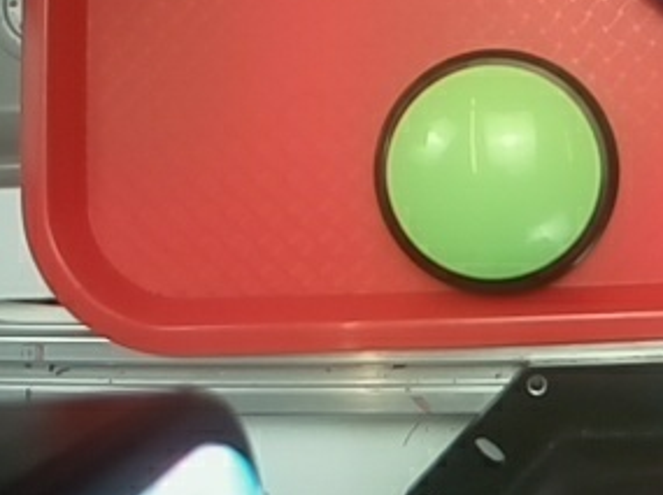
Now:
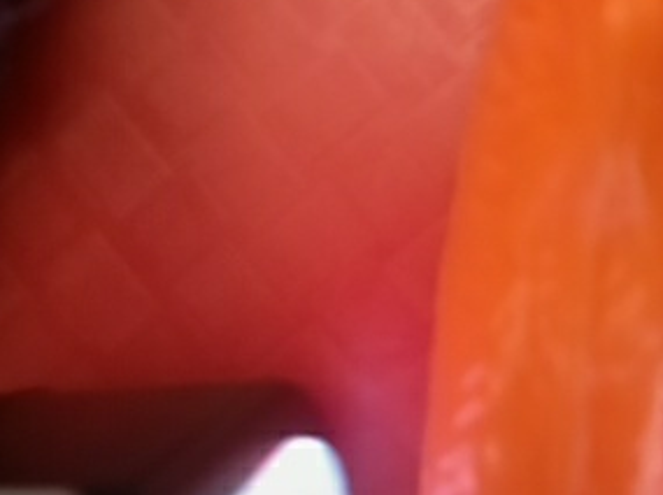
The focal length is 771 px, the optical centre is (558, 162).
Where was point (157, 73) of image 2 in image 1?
out of view
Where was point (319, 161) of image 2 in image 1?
out of view
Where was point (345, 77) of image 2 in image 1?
out of view
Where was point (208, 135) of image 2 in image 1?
out of view
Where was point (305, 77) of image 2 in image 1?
out of view
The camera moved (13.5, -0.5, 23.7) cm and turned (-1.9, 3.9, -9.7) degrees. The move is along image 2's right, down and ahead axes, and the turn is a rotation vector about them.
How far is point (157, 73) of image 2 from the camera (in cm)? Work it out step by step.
Match in image 1: out of view, so can't triangulate
Depth: about 6.3 cm
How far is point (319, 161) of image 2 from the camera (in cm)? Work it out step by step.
Match in image 1: out of view, so can't triangulate
Depth: about 6.5 cm
